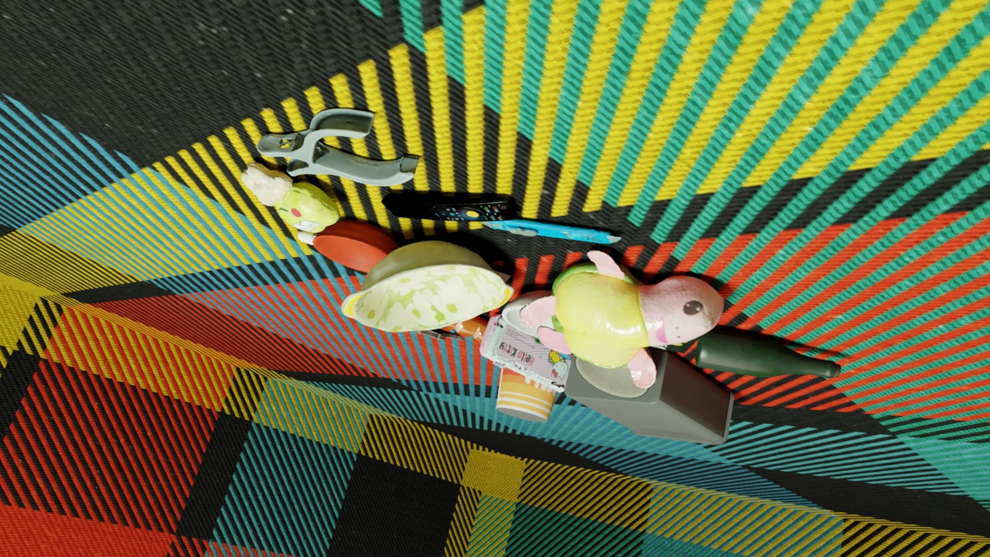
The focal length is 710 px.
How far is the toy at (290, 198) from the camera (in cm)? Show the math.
Opposite edges: (252, 163), (327, 226)
Real size across the line of sight: about 11.3 cm
Apparent size = sqrt((327 - 252)^2 + (226 - 163)^2) = 98 px
Depth = focal length * real size / apparent size = 710 * 11.3 / 98 = 81.9 cm
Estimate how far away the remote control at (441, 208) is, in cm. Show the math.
Opposite edges: (384, 204), (517, 209)
Real size across the line of sight: about 14.1 cm
Apparent size = sqrt((517 - 384)^2 + (209 - 204)^2) = 133 px
Depth = focal length * real size / apparent size = 710 * 14.1 / 133 = 75.3 cm
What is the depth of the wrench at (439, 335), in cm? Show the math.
Opposite edges: (422, 330), (462, 340)
Real size across the line of sight: about 6.9 cm
Apparent size = sqrt((462 - 422)^2 + (340 - 330)^2) = 41 px
Depth = focal length * real size / apparent size = 710 * 6.9 / 41 = 119.5 cm
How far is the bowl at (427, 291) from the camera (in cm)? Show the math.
Opposite edges: (342, 312), (491, 268)
Real size across the line of sight: about 19.6 cm
Apparent size = sqrt((491 - 342)^2 + (312 - 268)^2) = 155 px
Depth = focal length * real size / apparent size = 710 * 19.6 / 155 = 89.8 cm
